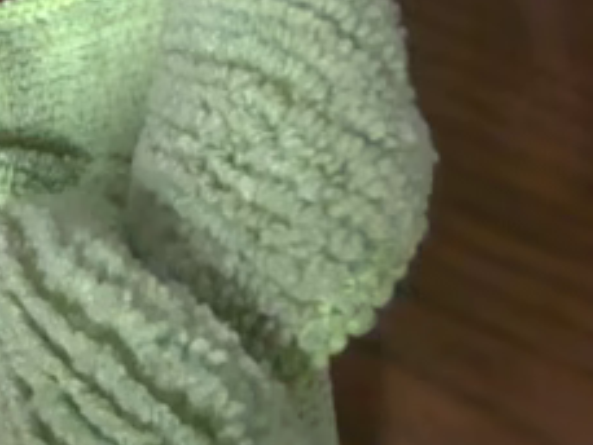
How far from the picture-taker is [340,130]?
0.110m

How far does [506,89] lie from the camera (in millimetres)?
192

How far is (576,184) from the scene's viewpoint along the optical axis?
19.3cm

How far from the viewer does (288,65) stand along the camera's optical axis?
11.1cm

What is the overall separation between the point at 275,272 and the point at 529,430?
0.103m

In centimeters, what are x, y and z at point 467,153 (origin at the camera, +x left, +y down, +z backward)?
(-3.4, -1.4, -18.9)

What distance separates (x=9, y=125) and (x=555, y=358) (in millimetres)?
121

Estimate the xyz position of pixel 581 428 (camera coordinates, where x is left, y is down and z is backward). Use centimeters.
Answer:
(-5.6, 4.2, -18.8)

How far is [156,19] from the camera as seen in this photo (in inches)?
6.76

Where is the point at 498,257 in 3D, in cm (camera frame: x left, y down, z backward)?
(-4.0, 0.7, -18.8)

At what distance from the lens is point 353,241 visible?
10.5 centimetres

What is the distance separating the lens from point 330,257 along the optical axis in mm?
104

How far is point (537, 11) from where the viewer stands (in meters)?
0.195

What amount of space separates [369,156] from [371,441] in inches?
3.47

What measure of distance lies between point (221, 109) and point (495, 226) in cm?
9.5

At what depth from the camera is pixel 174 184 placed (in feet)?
0.351

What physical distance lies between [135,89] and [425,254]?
0.226 feet

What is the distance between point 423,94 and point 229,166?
3.57 inches
